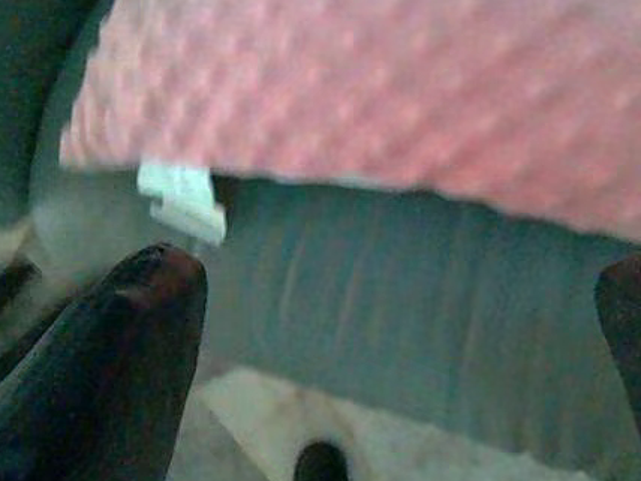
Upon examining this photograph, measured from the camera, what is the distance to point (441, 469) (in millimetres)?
665

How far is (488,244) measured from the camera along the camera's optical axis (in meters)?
0.242

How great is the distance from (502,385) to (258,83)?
156 mm

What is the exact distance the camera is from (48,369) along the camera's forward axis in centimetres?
6.6

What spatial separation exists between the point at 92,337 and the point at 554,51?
0.155 metres

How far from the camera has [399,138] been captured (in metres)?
0.209

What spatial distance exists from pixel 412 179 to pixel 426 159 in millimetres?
11

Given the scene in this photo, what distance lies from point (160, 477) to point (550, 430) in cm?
20.8

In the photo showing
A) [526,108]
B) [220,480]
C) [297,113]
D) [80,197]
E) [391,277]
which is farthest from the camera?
[220,480]

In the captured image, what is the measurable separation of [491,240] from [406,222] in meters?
0.038

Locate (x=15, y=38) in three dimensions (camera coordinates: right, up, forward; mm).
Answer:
(-190, 127, 388)

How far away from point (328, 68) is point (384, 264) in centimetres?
9.2

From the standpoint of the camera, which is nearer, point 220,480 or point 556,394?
point 556,394

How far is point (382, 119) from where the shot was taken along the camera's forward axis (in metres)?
0.208

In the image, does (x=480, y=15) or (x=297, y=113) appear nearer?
(x=480, y=15)

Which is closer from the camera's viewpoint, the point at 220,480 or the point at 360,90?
the point at 360,90

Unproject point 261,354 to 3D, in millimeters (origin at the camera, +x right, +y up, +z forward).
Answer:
(-31, -60, 327)

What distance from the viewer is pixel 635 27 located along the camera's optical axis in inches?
6.42

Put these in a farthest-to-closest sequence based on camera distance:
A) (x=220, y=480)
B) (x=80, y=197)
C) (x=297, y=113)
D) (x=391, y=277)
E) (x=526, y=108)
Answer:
(x=220, y=480) > (x=80, y=197) > (x=391, y=277) > (x=297, y=113) > (x=526, y=108)

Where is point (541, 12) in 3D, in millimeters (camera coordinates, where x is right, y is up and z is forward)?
(65, 67, 174)

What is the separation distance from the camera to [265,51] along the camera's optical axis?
221 mm

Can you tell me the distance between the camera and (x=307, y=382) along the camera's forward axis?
326mm

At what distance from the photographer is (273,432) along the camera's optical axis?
2.474 feet
